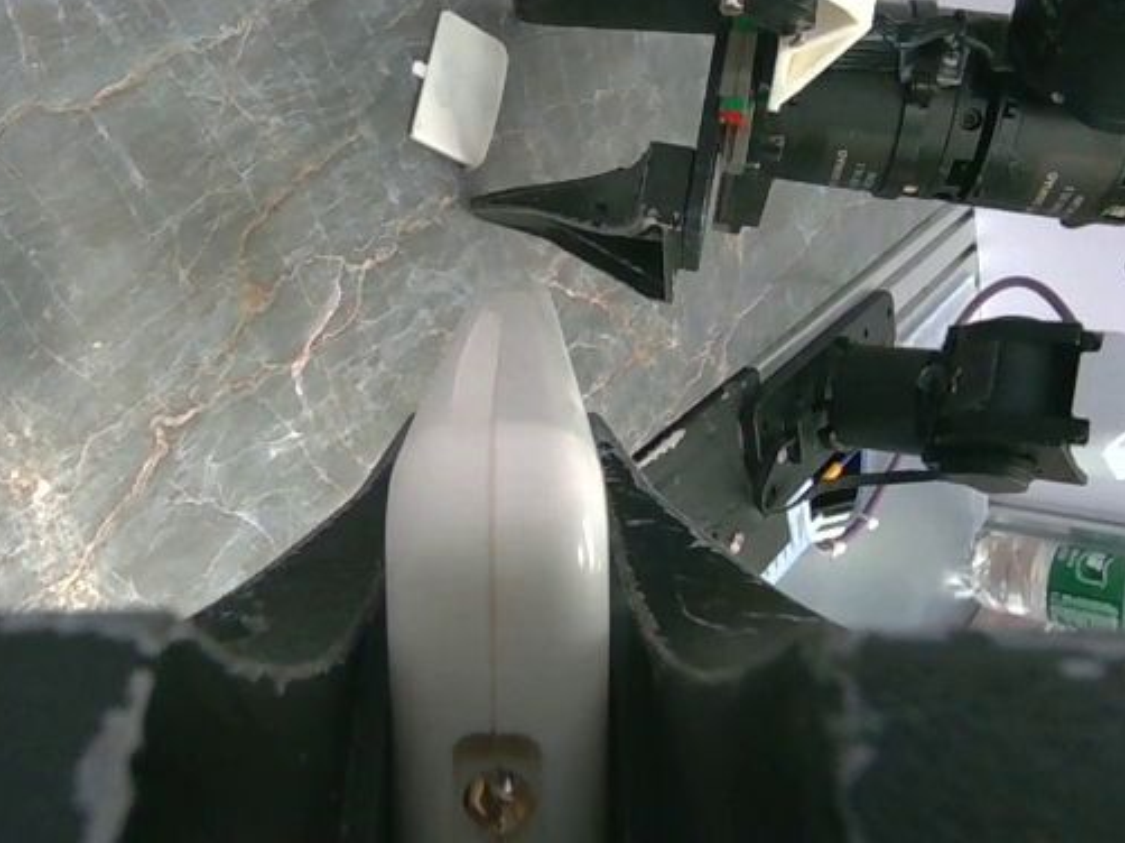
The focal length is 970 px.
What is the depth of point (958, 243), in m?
0.77
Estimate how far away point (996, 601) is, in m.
0.82
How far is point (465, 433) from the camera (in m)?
0.08
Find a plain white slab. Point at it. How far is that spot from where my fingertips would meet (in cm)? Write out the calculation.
Where the fingertips would meet: at (509, 429), depth ≈ 14.9 cm
Plain white slab: at (462, 86), depth ≈ 34.9 cm
Ahead = object depth - fingertip depth = 34.9 - 14.9 = 20.0 cm
Right of the fingertips ≈ -1.9 cm
Down from the fingertips ≈ -9.8 cm
Total distance = √(ahead² + right² + down²) = √(20.0² + (-1.9)² + (-9.8)²) = 22.4 cm
